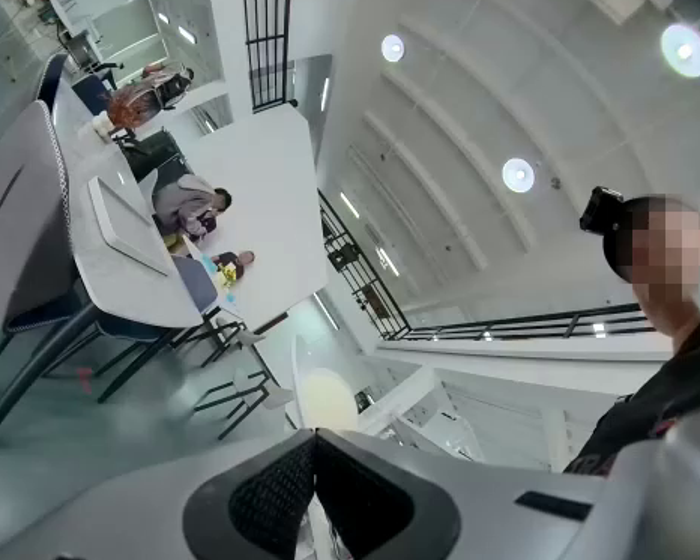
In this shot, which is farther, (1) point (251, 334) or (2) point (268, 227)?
(2) point (268, 227)

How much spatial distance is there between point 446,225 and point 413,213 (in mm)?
968

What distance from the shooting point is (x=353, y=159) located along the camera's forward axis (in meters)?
6.699

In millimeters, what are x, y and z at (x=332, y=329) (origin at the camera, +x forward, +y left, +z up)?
(5187, 389, -1155)

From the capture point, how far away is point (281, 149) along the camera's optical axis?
12.783 feet

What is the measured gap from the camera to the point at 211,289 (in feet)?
3.554

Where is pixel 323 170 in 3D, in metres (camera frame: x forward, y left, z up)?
(6.859, 0.734, 3.442)

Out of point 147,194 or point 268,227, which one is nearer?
point 147,194

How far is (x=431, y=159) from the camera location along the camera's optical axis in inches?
198.05

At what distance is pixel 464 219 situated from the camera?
5.056m

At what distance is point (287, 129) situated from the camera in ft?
13.273

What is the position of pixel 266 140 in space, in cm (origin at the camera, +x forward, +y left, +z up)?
(383.1, 145.5, 268.5)

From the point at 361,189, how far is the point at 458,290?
13.446ft

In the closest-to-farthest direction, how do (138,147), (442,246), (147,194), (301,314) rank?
(147,194) → (138,147) → (301,314) → (442,246)

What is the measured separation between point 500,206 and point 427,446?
4590 millimetres

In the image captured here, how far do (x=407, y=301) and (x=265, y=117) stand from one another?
5.972m

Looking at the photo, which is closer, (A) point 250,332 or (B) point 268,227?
(A) point 250,332

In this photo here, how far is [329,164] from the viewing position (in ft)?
22.434

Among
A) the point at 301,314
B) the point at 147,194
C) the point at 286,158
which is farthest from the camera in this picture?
the point at 301,314

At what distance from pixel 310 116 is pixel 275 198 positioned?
11.387 ft

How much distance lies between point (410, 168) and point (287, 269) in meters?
3.896

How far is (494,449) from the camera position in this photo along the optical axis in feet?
7.900

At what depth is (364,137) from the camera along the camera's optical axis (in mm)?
6022
